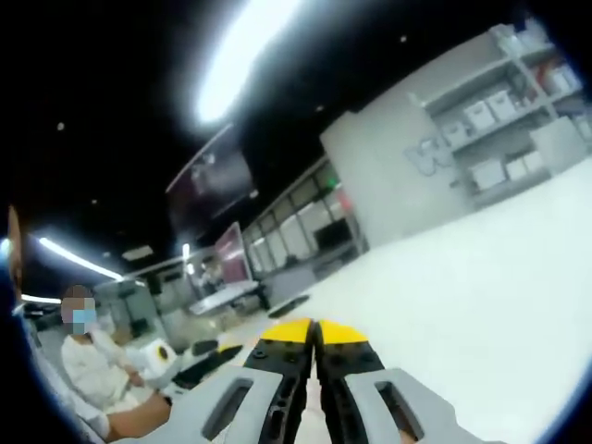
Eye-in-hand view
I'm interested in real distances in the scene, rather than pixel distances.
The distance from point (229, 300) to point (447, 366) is 673 mm.
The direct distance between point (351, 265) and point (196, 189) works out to 910 mm.
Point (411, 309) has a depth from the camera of 320 mm.
